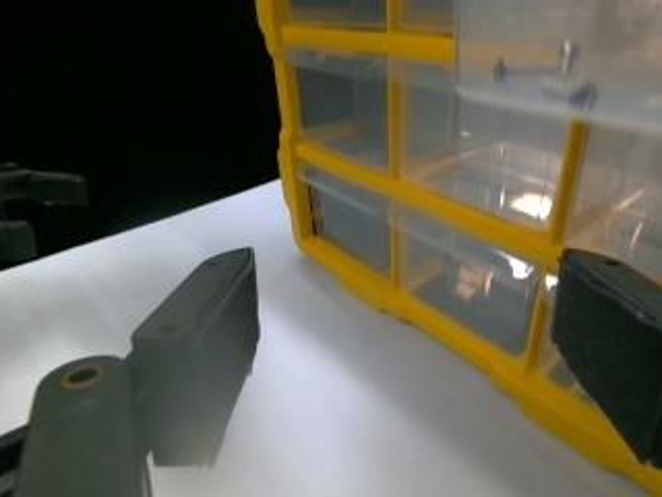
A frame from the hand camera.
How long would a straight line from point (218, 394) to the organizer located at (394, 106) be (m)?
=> 0.246
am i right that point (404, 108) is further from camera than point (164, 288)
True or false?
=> false
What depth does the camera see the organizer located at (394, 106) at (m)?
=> 0.286
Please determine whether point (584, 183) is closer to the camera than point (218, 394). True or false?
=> false
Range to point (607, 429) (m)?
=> 0.236
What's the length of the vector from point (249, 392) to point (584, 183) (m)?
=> 0.249
